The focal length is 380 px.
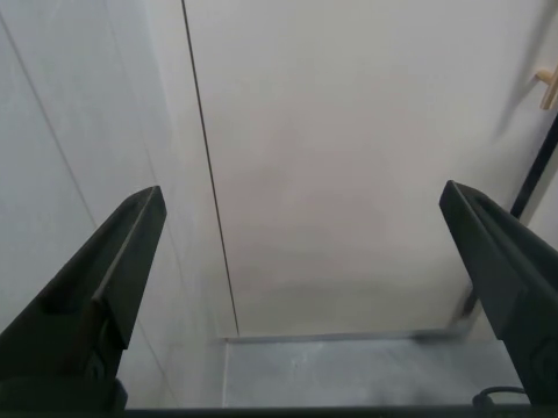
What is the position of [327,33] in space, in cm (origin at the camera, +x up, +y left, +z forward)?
(16.7, -4.6, 36.1)

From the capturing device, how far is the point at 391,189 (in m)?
0.497

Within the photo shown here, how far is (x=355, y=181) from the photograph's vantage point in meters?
0.484

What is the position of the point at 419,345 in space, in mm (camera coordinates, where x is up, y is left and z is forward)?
(-295, -303, 815)

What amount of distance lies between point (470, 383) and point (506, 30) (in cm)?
68.1

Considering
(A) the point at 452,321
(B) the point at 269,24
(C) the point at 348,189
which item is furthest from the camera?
(A) the point at 452,321

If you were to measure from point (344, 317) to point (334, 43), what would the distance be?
1.610ft

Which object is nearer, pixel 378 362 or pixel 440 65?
pixel 440 65

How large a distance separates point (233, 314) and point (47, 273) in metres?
0.480

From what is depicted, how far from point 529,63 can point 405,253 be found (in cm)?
29.8

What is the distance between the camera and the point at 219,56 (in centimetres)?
37.0

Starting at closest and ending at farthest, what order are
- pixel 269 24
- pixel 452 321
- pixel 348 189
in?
pixel 269 24, pixel 348 189, pixel 452 321

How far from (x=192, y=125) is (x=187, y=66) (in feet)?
0.214

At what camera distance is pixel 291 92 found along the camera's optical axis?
1.306ft

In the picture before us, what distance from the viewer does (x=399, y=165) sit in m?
0.470

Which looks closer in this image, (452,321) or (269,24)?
(269,24)

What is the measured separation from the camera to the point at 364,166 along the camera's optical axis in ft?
1.536

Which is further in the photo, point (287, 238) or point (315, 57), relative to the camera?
point (287, 238)

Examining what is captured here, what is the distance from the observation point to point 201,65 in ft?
1.231

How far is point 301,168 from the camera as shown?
464mm

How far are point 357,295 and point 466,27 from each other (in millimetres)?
433

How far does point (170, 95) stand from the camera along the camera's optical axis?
394 millimetres

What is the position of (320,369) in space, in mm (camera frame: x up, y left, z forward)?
(-334, -86, 782)
